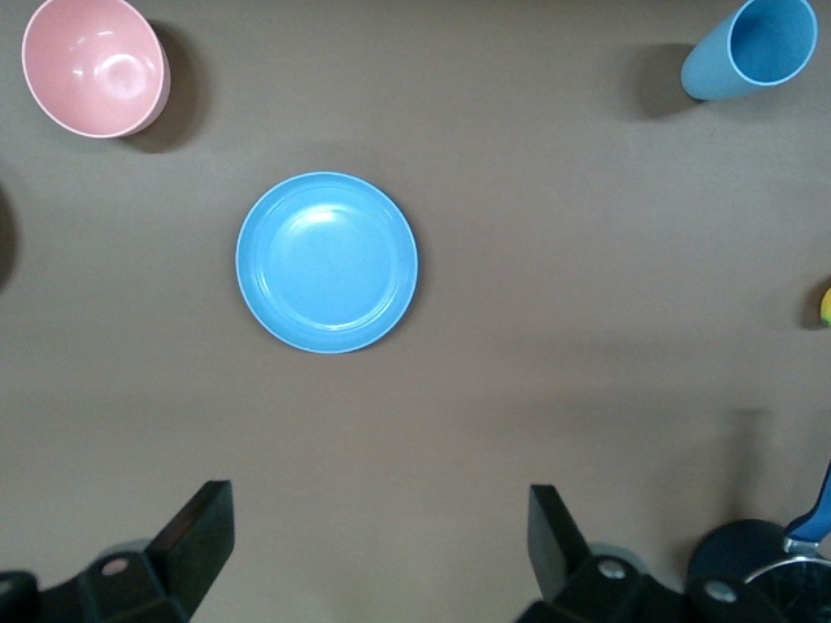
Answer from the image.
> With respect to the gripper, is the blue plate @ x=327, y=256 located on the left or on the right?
Left.
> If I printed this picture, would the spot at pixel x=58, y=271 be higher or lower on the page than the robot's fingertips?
Higher.
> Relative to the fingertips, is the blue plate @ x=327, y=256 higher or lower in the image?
Higher.
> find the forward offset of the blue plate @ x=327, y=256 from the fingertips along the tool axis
~16.3 in.
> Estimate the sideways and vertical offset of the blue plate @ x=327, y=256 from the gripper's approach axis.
Left by 3.4 in, up by 3.0 in.
